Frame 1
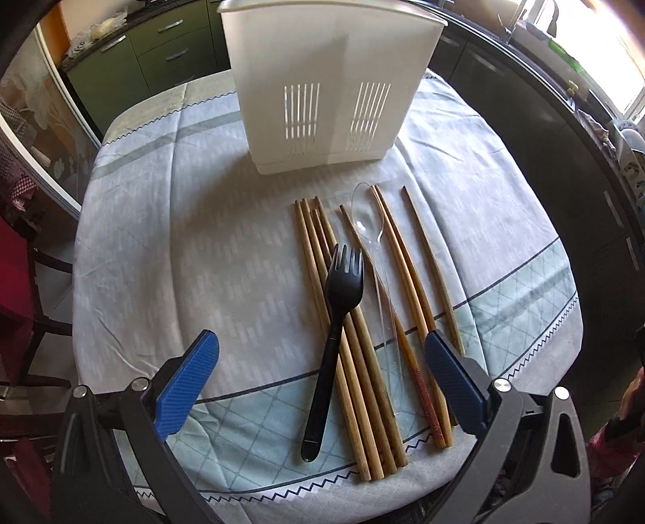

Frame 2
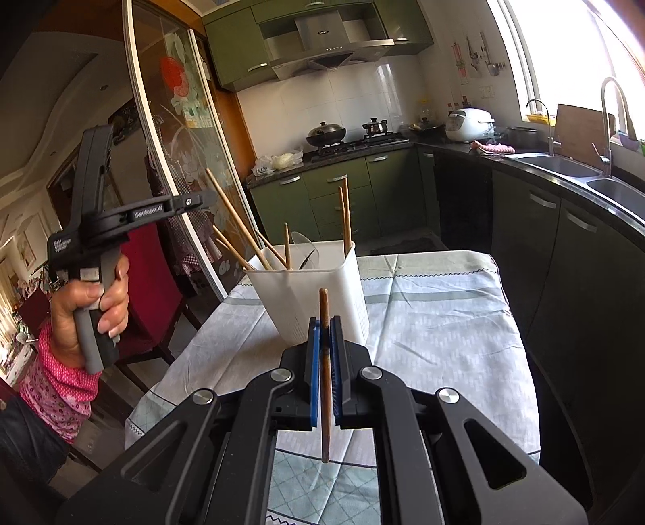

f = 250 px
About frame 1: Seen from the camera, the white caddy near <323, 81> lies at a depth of 5 inches.
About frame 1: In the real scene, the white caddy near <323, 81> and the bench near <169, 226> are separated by 7 inches, point to point.
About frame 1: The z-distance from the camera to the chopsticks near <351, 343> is 7 inches.
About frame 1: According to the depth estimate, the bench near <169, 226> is 8 inches from the camera.
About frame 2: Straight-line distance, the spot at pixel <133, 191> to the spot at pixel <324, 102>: 90 inches.
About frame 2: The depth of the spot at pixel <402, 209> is 72 inches.
